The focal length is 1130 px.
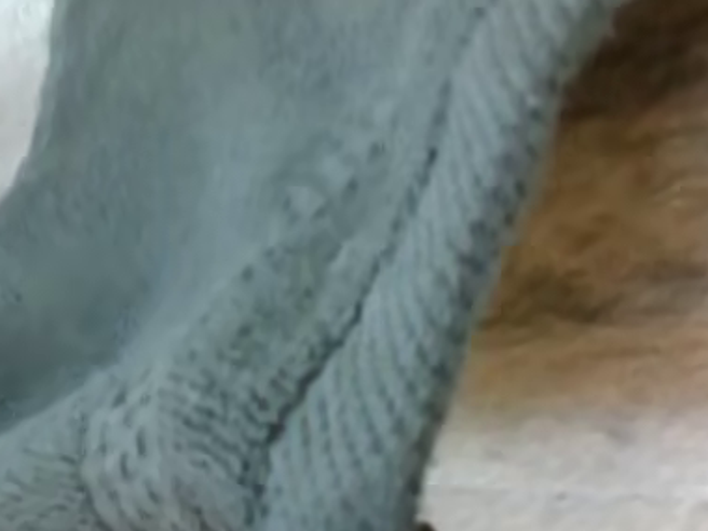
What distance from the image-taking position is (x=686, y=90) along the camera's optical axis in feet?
0.70

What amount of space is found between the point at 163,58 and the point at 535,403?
152mm

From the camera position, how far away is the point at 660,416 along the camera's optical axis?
0.22 metres

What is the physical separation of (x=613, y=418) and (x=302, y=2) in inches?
4.93

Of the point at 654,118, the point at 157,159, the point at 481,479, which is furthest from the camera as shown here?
the point at 157,159

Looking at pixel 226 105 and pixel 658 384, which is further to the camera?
pixel 226 105

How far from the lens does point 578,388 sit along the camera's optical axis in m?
0.24

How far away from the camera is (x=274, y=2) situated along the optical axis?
291 millimetres

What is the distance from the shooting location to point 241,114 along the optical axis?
0.30m

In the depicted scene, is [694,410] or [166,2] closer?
[694,410]

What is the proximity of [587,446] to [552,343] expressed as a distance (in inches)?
0.88

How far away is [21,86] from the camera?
0.40 m

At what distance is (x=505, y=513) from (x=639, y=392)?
0.05 m

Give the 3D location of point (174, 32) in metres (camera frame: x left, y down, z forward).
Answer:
(0.051, -0.065, 0.324)

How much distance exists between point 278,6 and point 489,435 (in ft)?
0.39

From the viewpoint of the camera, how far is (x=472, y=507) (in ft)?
0.87

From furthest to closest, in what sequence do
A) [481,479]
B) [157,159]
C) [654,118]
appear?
[157,159]
[481,479]
[654,118]

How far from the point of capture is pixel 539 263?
0.24 m

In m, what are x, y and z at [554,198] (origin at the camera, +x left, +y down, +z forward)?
(-0.041, -0.013, 0.237)

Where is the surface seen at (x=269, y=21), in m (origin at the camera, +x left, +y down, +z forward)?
(0.022, -0.062, 0.293)

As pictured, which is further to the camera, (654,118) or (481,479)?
(481,479)

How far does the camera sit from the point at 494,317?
252mm

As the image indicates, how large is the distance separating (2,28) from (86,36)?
6.4 cm
